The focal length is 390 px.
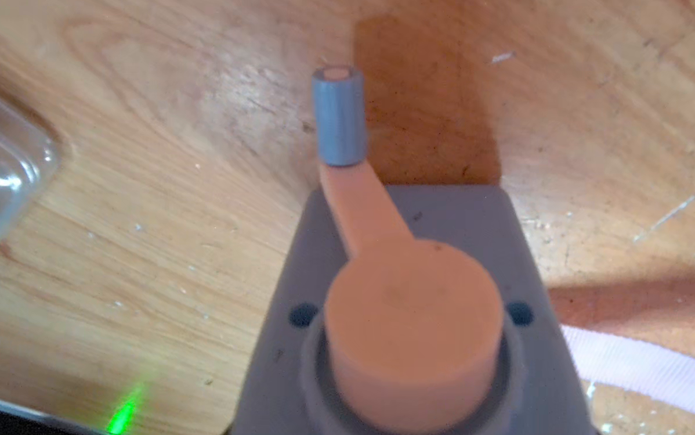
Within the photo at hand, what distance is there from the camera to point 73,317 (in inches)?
6.28

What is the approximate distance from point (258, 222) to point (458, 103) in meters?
0.07

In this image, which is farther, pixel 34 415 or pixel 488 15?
pixel 34 415

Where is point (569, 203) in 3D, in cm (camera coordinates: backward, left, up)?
(-10.9, -6.7, 0.4)

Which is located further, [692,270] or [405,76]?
[692,270]

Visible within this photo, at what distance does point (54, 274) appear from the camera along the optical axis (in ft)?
0.48

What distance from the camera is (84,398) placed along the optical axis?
190mm

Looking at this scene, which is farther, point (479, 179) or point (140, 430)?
point (140, 430)

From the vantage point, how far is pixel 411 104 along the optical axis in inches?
3.88

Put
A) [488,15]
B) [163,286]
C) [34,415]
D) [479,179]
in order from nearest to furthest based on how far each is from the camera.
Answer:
1. [488,15]
2. [479,179]
3. [163,286]
4. [34,415]

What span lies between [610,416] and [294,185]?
17.0cm

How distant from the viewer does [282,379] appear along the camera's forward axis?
0.07m

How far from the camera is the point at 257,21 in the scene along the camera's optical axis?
9.2cm

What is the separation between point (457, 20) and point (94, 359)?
17.6cm

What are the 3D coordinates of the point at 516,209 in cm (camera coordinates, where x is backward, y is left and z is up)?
(-11.3, -5.2, 0.2)

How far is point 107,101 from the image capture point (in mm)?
109

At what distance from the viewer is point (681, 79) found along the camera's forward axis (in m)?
0.09

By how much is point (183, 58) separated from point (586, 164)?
110 mm

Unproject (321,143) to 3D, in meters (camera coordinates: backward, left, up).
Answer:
(-0.093, 0.005, 0.017)

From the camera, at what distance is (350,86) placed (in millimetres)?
86

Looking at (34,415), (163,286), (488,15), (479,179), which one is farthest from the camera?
(34,415)

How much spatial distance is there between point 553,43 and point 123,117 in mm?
112
